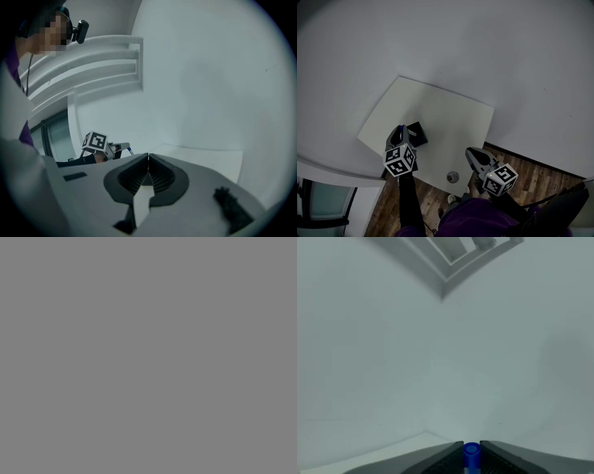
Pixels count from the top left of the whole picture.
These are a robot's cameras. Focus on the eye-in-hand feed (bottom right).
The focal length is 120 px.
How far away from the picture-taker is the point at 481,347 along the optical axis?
0.57 meters

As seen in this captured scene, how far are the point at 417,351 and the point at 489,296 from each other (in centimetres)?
47.8

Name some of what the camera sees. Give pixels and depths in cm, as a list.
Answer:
- blue cap [472,459]: 7.6 cm

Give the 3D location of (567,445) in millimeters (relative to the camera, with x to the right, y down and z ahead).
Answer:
(447, 320, 230)

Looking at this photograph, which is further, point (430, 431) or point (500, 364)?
point (430, 431)

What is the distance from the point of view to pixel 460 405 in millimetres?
554

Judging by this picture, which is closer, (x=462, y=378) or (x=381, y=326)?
(x=381, y=326)

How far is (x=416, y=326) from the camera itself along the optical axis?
661 millimetres

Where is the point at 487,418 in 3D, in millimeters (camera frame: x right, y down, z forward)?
(176, 270, 457)

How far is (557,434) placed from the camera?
0.27 metres

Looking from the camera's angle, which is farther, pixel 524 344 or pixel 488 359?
pixel 488 359

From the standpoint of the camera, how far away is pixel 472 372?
0.56m

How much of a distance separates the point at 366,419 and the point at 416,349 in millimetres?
391

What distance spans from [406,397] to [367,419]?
20.6 centimetres

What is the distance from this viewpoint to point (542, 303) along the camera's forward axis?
17.71 inches

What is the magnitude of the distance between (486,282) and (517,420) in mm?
755

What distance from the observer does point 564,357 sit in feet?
1.12

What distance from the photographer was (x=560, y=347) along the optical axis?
0.36 metres
